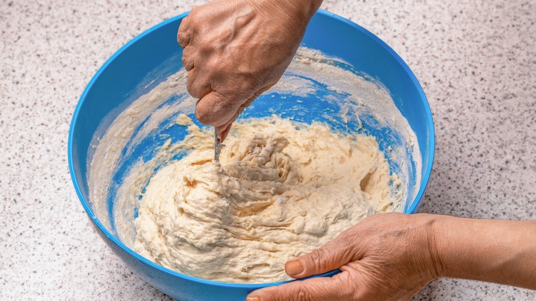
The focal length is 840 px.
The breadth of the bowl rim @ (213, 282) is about 12 inches.
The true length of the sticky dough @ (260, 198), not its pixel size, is 9 inches.
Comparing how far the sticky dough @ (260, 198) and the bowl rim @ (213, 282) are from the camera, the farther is the sticky dough.
